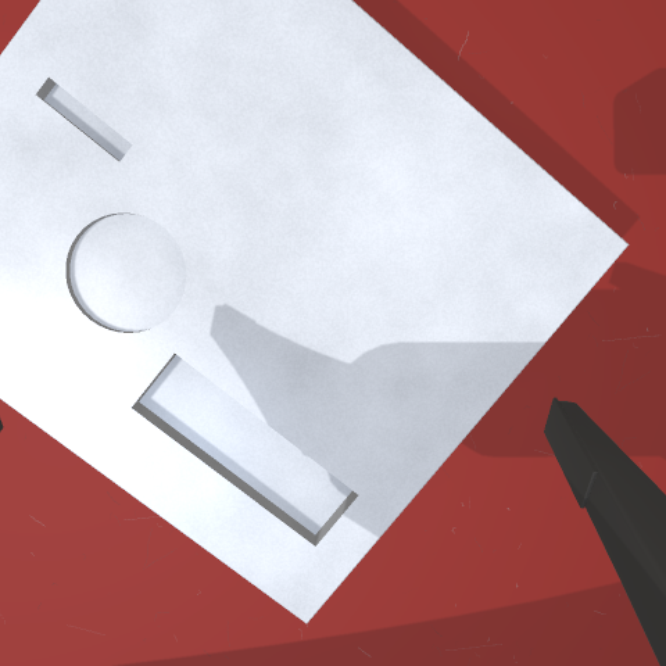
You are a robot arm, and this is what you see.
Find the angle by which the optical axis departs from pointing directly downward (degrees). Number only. 7
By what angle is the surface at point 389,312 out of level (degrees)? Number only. 0
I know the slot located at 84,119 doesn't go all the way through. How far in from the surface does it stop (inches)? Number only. 0.2
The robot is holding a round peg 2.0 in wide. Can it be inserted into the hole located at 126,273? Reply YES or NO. NO
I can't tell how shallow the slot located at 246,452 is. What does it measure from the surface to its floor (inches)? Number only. 0.3
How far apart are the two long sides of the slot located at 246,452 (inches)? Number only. 0.9
